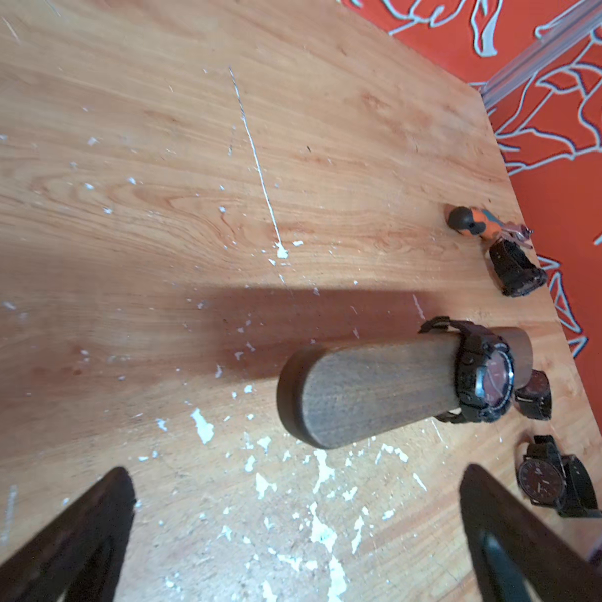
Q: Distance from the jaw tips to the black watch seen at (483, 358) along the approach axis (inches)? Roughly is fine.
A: 5 inches
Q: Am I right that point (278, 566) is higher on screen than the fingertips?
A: no
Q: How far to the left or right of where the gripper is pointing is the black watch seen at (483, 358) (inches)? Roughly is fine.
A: right 5 inches
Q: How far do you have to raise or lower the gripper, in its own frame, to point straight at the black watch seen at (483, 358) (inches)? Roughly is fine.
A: down 2 inches
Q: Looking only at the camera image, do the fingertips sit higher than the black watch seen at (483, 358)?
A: no
